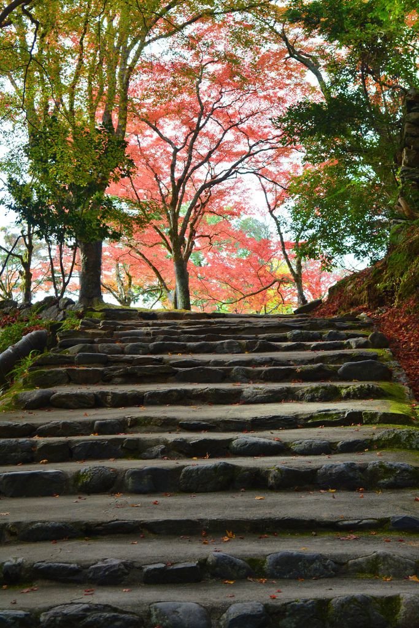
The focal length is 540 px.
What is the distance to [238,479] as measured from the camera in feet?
12.3

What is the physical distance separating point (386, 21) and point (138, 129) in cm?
895

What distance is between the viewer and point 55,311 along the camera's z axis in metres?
10.3

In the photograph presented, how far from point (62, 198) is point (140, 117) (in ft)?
15.0

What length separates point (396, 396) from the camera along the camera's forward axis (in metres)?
5.17

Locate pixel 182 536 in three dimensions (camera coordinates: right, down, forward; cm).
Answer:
(-16, 131, 317)

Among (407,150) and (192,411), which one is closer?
(192,411)

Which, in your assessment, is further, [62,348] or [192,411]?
[62,348]

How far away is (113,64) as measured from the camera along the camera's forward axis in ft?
38.5

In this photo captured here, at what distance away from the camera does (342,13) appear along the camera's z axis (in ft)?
29.8

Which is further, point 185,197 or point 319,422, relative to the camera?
point 185,197

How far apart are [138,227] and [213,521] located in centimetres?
1081

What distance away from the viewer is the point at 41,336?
7.66 meters

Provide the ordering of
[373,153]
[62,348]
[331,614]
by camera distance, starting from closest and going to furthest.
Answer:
[331,614] → [62,348] → [373,153]

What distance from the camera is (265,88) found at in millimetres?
14703

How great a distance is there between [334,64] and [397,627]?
374 inches

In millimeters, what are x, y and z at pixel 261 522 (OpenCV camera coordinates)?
(307, 1244, 3207)

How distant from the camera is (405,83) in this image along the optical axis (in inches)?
355

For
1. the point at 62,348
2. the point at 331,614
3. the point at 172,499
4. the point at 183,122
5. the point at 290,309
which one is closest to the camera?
the point at 331,614

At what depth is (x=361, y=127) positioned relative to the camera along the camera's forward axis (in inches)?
376

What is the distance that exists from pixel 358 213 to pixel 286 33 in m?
5.22

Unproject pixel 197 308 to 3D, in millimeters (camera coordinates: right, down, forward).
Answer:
(-605, -257, 26547)

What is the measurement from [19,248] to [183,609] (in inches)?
722
